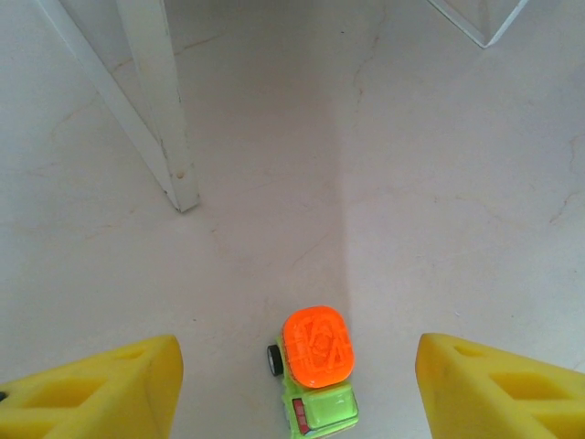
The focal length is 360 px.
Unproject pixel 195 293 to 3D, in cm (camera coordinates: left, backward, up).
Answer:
(4.6, -17.0, -3.5)

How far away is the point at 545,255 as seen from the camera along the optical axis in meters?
0.21

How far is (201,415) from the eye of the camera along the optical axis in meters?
0.15

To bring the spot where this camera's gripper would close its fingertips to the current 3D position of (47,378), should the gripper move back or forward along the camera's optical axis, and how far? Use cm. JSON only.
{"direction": "back", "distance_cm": 2.4}

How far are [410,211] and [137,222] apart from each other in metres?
0.15

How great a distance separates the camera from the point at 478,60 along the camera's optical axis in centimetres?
28.9

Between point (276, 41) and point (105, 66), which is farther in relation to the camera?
point (276, 41)

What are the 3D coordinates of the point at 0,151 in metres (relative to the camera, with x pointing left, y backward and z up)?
(0.153, -0.185, 0.035)

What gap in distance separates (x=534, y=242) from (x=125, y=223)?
0.23 metres

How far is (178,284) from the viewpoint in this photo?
0.561 feet

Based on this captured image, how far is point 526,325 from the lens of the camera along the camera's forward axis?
0.19 meters

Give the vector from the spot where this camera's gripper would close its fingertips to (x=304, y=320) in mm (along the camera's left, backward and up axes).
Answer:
(-3, -45, -4)

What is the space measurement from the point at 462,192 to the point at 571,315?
0.296 feet

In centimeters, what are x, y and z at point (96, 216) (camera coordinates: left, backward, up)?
(9.8, -17.9, 0.1)

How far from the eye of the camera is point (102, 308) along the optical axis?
161 millimetres

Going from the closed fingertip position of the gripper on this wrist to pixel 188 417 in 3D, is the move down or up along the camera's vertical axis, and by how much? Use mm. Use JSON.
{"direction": "down", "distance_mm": 47}

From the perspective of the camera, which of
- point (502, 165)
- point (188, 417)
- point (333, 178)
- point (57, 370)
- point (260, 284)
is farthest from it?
point (502, 165)

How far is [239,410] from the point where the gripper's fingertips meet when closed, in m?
0.08

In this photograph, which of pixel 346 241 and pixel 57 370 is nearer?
pixel 57 370

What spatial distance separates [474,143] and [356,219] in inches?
4.42

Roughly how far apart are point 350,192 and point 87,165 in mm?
146

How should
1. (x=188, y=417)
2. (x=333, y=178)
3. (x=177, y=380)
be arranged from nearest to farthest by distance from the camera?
(x=177, y=380) < (x=188, y=417) < (x=333, y=178)

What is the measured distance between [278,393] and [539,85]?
30.7 centimetres

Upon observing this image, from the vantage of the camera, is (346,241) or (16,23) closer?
(346,241)

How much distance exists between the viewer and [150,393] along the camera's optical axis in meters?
0.08

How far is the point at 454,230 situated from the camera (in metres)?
0.21

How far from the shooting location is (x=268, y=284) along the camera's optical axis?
7.02 inches
